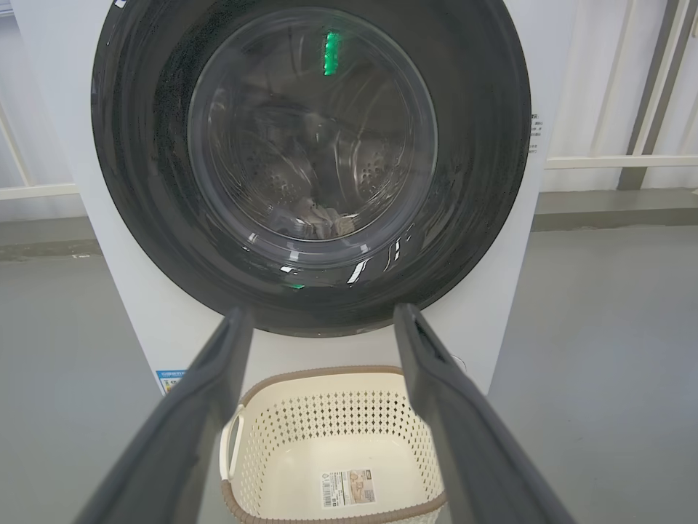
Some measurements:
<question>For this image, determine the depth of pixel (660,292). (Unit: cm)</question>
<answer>92.7 cm</answer>
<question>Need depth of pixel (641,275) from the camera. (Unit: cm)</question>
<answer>100.4 cm</answer>
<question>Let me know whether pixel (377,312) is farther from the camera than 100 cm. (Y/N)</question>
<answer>N</answer>
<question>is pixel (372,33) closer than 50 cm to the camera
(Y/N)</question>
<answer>Y</answer>
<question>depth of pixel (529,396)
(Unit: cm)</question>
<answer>64.9 cm</answer>
